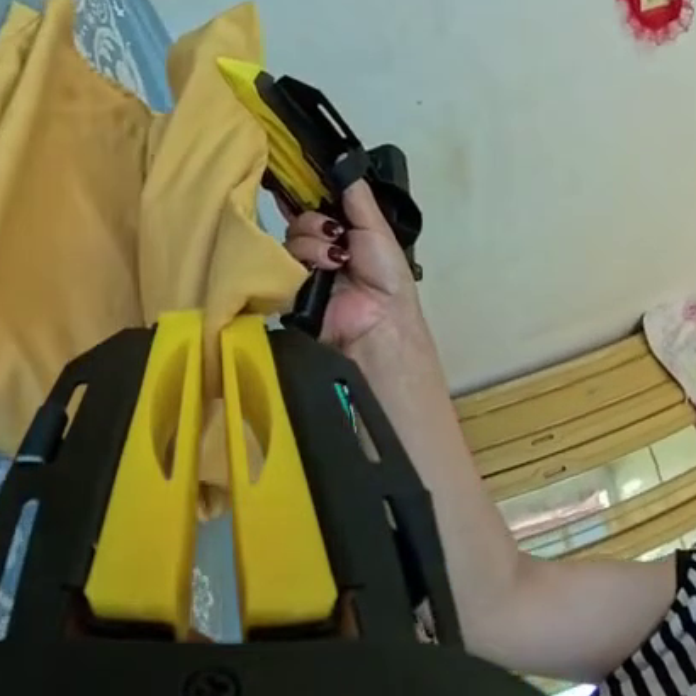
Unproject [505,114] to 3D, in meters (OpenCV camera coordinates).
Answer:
(0.430, -0.579, 1.138)

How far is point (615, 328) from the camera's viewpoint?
7.314ft

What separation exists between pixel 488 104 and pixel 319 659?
50.38 inches

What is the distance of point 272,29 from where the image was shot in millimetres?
830

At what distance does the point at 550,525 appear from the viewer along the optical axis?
1.947 metres

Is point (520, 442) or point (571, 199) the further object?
point (520, 442)

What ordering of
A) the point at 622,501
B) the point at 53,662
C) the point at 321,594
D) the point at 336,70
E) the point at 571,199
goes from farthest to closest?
the point at 622,501 → the point at 571,199 → the point at 336,70 → the point at 321,594 → the point at 53,662

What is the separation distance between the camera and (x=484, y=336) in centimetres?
197.2

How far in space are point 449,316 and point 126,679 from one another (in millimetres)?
1794

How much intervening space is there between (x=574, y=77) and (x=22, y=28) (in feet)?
4.175

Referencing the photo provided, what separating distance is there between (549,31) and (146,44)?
3.044 ft

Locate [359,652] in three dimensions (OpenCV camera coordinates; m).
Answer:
(0.003, 0.038, 0.055)

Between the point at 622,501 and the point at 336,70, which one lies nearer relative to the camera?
the point at 336,70

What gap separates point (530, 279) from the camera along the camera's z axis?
5.664 ft

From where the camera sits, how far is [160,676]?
46 mm

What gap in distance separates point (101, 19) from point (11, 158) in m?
0.413

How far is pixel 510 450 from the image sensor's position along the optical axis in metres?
2.090

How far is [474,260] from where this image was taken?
5.131ft

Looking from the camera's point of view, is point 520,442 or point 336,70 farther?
point 520,442

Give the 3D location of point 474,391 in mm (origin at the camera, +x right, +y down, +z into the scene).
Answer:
(614, 204, 2309)

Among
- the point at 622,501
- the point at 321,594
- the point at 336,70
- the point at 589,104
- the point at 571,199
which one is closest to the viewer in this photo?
the point at 321,594

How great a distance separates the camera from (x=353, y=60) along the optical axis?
0.936m

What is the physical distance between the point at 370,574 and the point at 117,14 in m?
0.720
